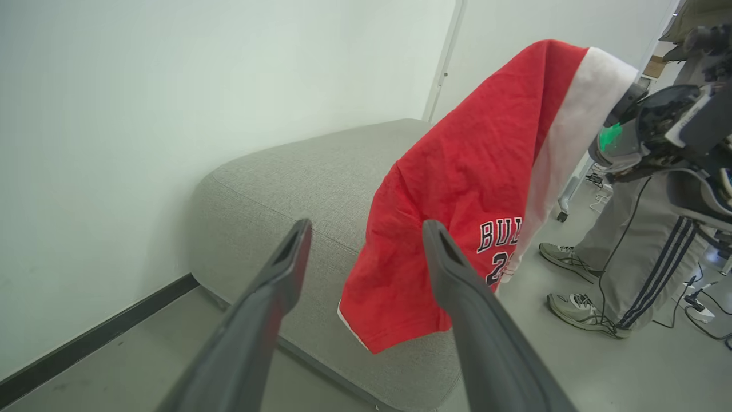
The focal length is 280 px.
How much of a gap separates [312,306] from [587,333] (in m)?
0.885

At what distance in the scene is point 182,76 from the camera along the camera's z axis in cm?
44.1

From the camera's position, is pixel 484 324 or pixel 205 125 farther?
pixel 205 125

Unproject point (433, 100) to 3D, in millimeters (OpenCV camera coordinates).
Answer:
(409, -754, 1730)

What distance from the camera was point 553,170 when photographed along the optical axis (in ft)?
0.751

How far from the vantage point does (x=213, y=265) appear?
0.499 metres

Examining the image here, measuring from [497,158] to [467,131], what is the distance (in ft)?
0.104

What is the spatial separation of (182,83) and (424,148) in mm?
449

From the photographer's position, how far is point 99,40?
329 millimetres

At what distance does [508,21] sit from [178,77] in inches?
64.24

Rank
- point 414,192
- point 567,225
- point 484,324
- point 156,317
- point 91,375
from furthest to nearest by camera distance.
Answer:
point 567,225 > point 156,317 > point 91,375 > point 414,192 > point 484,324

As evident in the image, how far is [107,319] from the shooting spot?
0.493m

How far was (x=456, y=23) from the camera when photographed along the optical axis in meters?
1.497

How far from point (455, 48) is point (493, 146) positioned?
1.686 m

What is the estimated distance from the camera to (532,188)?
242 millimetres

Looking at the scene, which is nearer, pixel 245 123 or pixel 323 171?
pixel 323 171

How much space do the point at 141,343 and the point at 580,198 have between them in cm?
261.6

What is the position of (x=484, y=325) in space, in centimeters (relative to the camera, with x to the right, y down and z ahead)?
(3.3, 3.0, 7.9)

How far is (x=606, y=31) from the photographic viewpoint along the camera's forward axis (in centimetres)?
124.8

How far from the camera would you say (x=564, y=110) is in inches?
8.32

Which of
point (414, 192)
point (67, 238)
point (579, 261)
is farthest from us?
point (579, 261)

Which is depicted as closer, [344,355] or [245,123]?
[344,355]

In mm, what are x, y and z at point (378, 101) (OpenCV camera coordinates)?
(42, -484, 1123)
